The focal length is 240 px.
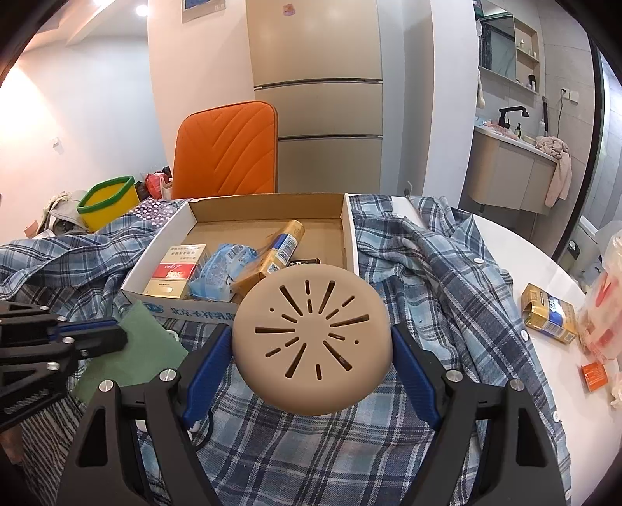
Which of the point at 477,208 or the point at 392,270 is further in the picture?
the point at 477,208

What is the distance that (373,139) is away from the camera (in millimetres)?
879

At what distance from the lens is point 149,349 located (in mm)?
136

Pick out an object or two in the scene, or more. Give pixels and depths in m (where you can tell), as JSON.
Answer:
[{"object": "round tan slotted silicone disc", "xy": [311, 339], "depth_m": 0.106}, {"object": "white tabletop", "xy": [552, 280]}, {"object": "thin green cloth sheet", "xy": [136, 350], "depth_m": 0.129}]

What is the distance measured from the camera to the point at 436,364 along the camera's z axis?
0.078 m

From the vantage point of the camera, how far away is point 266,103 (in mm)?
389

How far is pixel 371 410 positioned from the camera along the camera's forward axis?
5.63 inches

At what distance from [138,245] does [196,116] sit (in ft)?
1.242

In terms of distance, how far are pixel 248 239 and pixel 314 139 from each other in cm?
77.5

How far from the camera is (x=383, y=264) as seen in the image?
0.860 ft

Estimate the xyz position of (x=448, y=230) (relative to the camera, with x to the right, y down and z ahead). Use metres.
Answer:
(0.194, -0.045, 0.295)

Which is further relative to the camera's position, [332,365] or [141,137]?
[141,137]

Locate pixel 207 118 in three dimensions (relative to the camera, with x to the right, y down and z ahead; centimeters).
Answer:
(-24.6, -33.9, 45.2)

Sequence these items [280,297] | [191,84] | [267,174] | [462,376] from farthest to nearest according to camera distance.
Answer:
1. [191,84]
2. [267,174]
3. [280,297]
4. [462,376]

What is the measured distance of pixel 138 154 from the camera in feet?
7.307

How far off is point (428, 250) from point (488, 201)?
125.9cm

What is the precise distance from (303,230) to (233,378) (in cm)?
16.5

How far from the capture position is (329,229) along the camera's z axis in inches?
12.36
